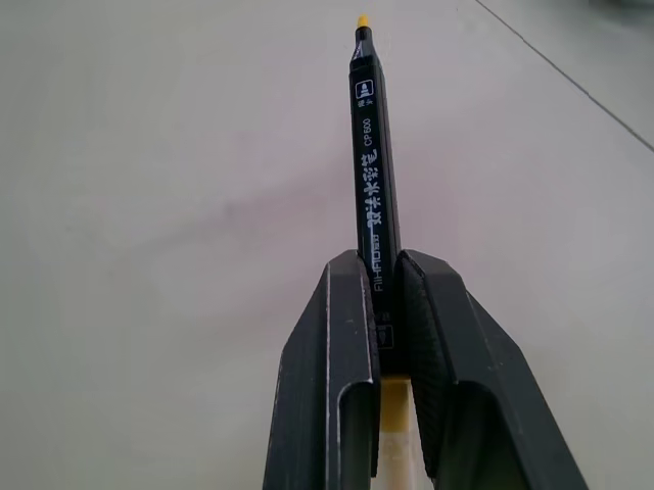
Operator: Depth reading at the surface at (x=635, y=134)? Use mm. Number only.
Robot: 220
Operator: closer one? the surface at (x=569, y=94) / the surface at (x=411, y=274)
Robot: surface at (x=411, y=274)
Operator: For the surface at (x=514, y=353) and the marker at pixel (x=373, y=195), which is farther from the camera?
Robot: marker at pixel (x=373, y=195)
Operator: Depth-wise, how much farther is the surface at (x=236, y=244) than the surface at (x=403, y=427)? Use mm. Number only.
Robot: 86
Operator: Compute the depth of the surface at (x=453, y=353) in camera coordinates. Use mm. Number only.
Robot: 61
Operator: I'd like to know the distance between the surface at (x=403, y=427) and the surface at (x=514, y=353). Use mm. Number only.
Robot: 31
